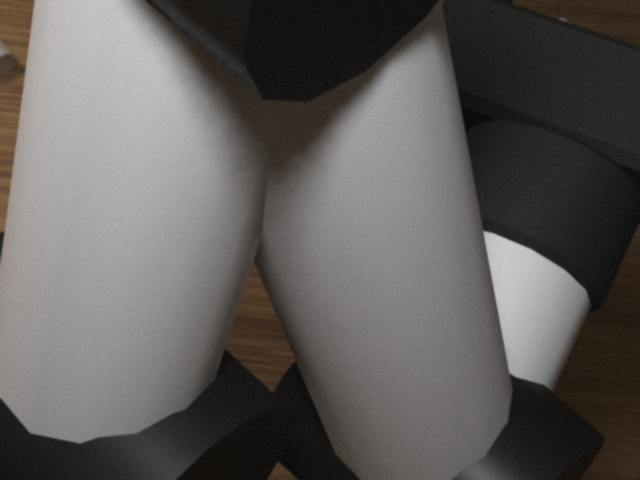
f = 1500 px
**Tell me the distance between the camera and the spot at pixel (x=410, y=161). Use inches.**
13.8

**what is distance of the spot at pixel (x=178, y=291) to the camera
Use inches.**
14.1

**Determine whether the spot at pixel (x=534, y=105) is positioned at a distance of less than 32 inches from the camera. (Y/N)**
Y

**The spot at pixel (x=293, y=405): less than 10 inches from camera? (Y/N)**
N

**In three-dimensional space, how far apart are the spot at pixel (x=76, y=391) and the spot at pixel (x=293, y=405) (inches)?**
5.1

